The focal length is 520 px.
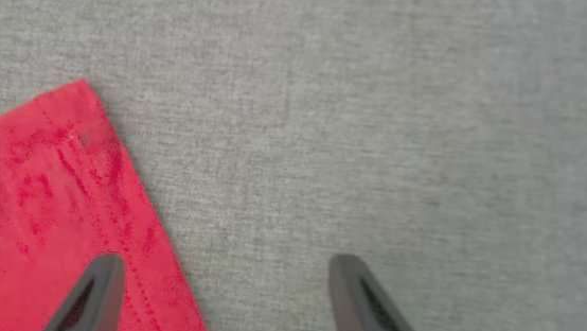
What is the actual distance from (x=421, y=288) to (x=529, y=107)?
63 millimetres

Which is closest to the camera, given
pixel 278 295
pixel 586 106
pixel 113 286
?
pixel 113 286

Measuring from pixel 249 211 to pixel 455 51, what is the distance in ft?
0.263

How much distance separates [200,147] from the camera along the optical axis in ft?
0.525

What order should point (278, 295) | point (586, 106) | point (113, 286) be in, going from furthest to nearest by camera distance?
1. point (586, 106)
2. point (278, 295)
3. point (113, 286)

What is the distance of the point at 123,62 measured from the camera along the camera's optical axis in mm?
170

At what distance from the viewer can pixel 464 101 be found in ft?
0.549

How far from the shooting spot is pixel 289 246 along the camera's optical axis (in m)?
0.152

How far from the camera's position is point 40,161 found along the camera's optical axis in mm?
154

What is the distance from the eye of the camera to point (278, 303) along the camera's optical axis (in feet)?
0.481

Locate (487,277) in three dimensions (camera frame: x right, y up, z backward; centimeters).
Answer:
(5.5, -3.2, -15.1)

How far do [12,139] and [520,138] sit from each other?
15.5 centimetres

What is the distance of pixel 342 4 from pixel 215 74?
0.046 m

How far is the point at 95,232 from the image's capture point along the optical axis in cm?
14.9

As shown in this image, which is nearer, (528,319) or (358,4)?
(528,319)

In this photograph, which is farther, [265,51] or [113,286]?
[265,51]

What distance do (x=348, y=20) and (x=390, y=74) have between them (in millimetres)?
23

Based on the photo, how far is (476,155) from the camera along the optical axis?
16.2 centimetres

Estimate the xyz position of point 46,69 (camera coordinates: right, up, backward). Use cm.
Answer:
(-8.3, 3.3, -16.9)

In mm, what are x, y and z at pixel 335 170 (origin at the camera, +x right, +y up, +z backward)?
(12, -2, -159)

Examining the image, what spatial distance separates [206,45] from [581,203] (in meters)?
0.122

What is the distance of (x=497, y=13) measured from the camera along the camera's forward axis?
0.582 feet
